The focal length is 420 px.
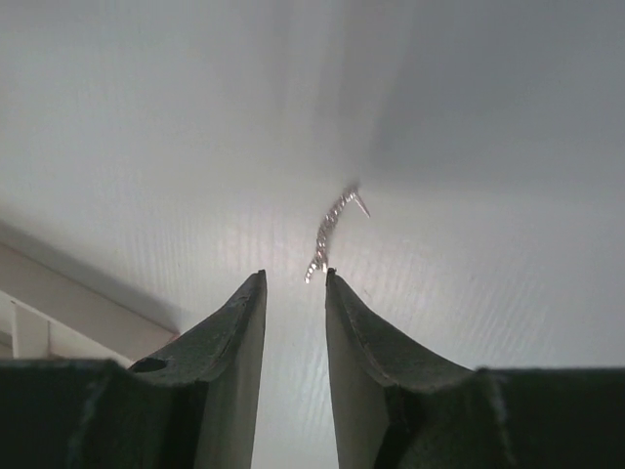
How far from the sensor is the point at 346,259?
0.625ft

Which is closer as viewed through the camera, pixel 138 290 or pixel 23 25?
pixel 23 25

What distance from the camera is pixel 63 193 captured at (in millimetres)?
217

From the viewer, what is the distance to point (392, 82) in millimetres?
153

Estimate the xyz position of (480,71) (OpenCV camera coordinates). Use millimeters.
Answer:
(57, -55, 144)

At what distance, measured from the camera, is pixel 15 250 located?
0.809ft

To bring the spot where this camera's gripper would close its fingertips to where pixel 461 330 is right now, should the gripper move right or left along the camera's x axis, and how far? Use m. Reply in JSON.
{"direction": "right", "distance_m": 0.073}

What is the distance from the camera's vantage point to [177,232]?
209 millimetres

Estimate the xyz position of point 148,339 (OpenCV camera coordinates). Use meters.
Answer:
(-0.091, 0.058, 0.231)

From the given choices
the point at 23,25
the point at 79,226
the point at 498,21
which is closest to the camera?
the point at 498,21

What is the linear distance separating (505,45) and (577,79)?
0.026 metres

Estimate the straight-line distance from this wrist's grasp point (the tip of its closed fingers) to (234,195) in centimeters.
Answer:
6.1

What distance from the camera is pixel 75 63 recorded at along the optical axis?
7.14 inches

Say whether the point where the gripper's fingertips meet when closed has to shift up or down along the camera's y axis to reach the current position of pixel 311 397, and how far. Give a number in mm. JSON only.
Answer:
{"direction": "down", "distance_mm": 74}

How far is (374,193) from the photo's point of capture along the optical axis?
173 millimetres

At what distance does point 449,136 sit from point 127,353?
0.189 metres

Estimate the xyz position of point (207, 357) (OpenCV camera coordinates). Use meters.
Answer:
(-0.019, 0.022, 0.077)

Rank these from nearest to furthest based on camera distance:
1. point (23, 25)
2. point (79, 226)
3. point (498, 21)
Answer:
point (498, 21)
point (23, 25)
point (79, 226)

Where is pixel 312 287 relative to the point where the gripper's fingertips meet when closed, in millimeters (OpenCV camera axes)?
(6, 9, 53)

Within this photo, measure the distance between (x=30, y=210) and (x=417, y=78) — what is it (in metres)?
0.214

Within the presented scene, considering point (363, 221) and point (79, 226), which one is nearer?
point (363, 221)

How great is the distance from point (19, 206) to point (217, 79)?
0.149 meters

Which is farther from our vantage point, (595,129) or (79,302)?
(79,302)

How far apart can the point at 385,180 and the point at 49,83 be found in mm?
159

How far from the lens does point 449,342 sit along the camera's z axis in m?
0.196

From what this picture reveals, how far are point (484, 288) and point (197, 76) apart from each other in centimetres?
14.8

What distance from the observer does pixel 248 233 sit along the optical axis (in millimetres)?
197
